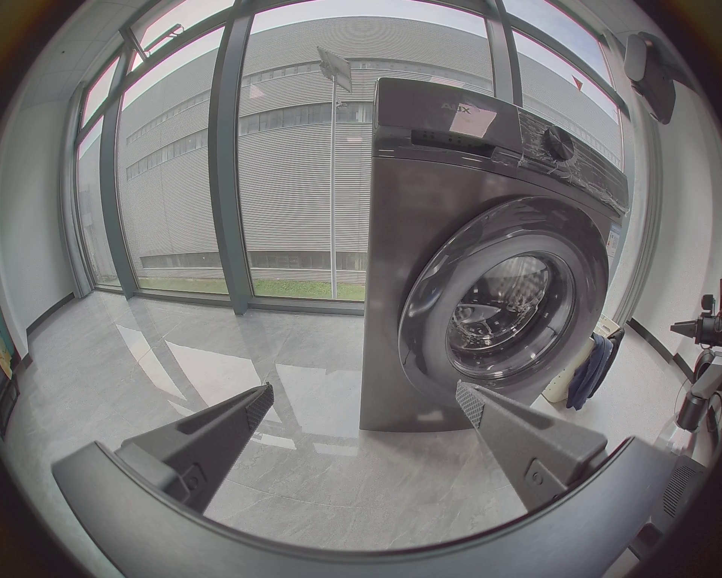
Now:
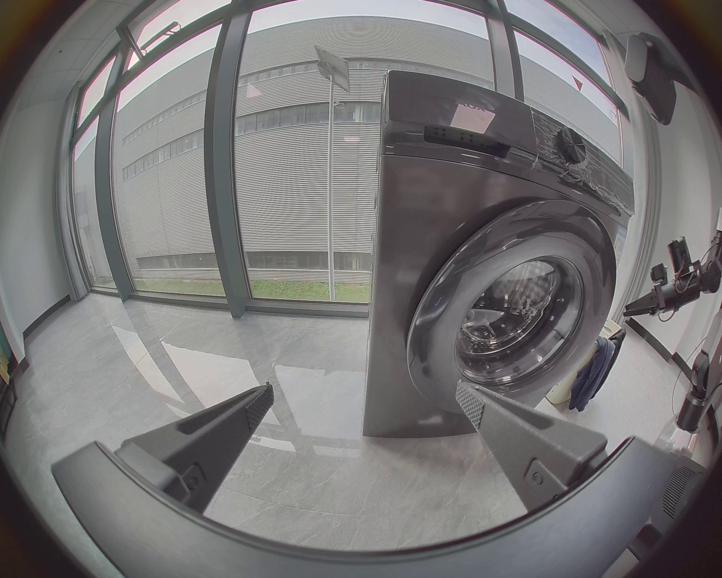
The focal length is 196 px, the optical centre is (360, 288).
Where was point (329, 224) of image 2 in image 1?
[332, 224]
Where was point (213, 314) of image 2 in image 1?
[216, 312]
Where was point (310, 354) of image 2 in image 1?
[311, 351]
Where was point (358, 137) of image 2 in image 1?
[361, 137]
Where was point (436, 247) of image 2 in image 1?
[426, 243]
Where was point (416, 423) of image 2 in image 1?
[412, 418]
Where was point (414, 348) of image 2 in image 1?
[408, 342]
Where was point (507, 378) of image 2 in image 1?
[498, 374]
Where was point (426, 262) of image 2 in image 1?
[417, 258]
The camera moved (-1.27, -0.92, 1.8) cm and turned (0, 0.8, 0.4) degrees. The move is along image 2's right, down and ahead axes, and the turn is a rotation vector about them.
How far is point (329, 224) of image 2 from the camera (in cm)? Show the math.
Match in image 1: (332, 224)
Lens distortion: small
With the camera's turn undone = (332, 224) rotated by (0, -0.8, -0.4) degrees = (329, 224)
Disparity in x = 329 − 329 = 0 px, too small to triangulate
Depth by eye ≈ 98.1 cm
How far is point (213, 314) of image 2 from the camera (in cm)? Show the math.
Match in image 1: (216, 312)
Lens distortion: too large to triangulate
Depth by eye ≈ 109.4 cm
